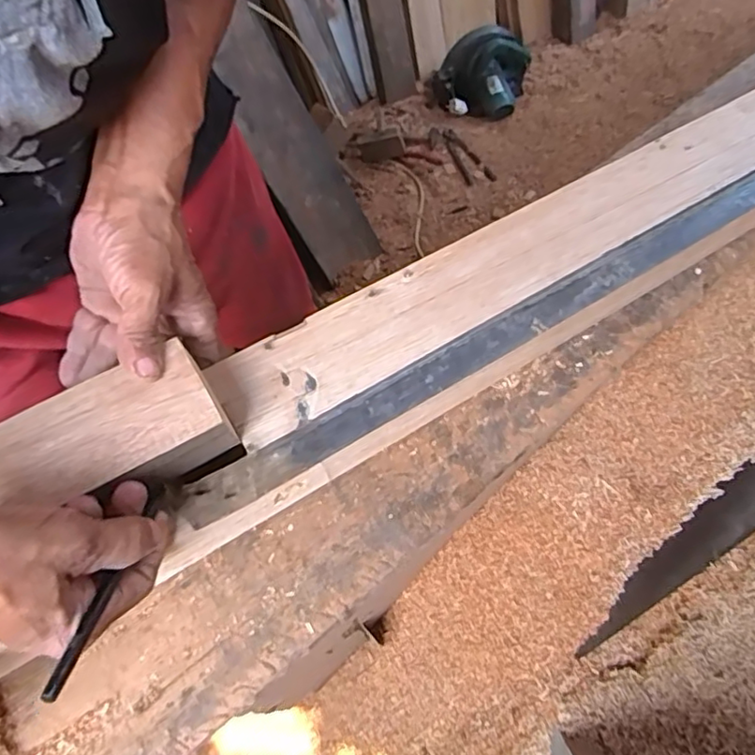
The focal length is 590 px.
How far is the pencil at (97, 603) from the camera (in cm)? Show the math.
Edges: (164, 480), (40, 698)
Real span across the view ≈ 14.1 cm
Apparent span = √((164 - 40)² + (698 - 480)²) = 251 px
Distance from the camera = focal length × real span / apparent span = 590 × 14.1 / 251 = 33.1 cm
